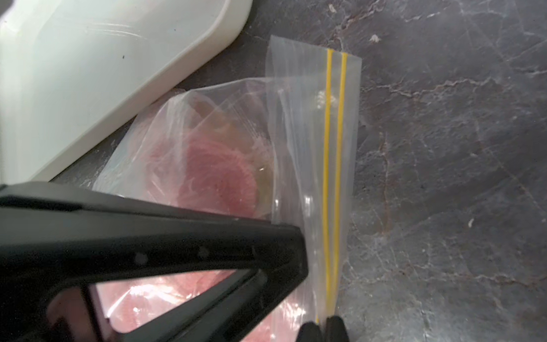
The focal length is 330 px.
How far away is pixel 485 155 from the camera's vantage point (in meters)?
0.118

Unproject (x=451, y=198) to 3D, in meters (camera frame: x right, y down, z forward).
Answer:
(0.071, 0.010, 0.125)

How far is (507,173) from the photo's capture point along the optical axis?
0.371 feet

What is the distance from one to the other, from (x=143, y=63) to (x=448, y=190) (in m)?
0.232

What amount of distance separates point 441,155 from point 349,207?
4.5 cm

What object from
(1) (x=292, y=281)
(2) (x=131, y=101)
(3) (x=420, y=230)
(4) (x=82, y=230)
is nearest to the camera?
(4) (x=82, y=230)

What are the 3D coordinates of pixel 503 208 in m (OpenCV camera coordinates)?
(0.085, 0.013, 0.114)

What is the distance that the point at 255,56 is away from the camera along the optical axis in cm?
19.8

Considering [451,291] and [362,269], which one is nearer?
[451,291]

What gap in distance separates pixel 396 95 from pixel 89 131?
0.237 meters

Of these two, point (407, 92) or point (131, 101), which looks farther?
point (131, 101)

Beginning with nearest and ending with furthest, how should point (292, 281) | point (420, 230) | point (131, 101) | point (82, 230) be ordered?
point (82, 230) → point (292, 281) → point (420, 230) → point (131, 101)

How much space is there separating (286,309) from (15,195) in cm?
11.6

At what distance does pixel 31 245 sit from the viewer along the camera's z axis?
7.6cm

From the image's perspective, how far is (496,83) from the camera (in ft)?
0.383

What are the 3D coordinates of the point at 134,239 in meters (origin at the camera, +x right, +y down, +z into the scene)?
(-0.031, 0.014, 0.082)

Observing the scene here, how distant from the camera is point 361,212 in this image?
0.150m

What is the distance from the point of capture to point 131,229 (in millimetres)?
84

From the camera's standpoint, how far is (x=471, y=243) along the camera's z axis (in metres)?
0.120

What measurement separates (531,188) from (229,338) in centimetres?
11.1

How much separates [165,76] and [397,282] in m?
0.183

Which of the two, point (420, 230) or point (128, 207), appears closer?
point (128, 207)

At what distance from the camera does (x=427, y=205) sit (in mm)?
131
